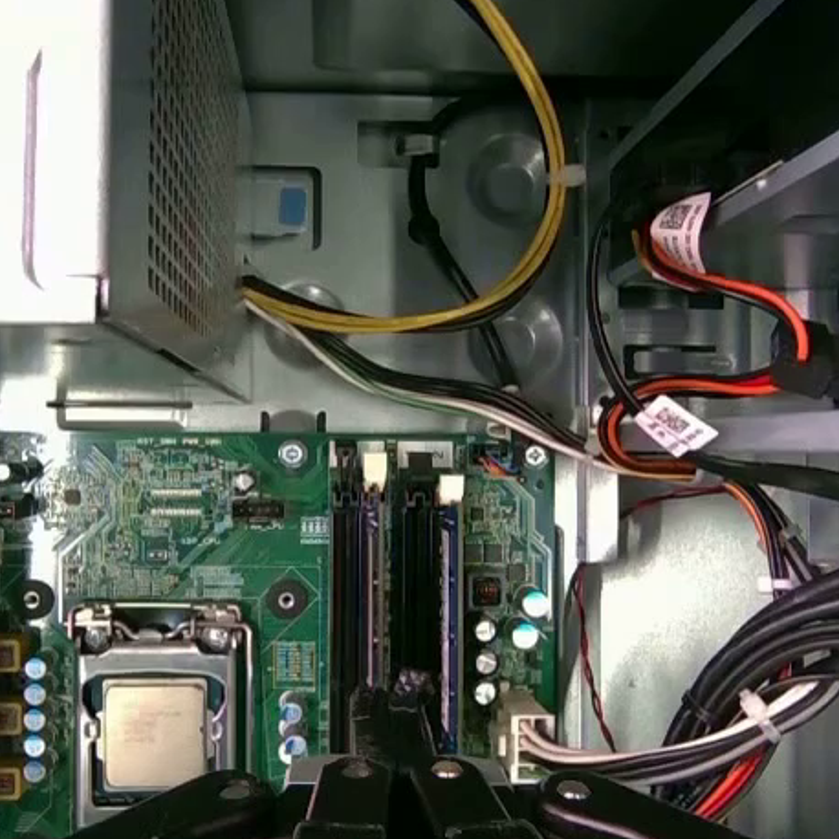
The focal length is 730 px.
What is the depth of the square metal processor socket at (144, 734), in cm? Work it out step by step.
Physical size ≈ 3.0 cm
Endpoints: (103, 734), (206, 734)
Apparent size = 206 - 103 = 103 px
Depth = focal length * physical size / apparent size = 730 * 3.0 / 103 = 21.3 cm
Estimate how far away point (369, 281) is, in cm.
23.0
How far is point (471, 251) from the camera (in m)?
0.23
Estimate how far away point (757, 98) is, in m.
0.15
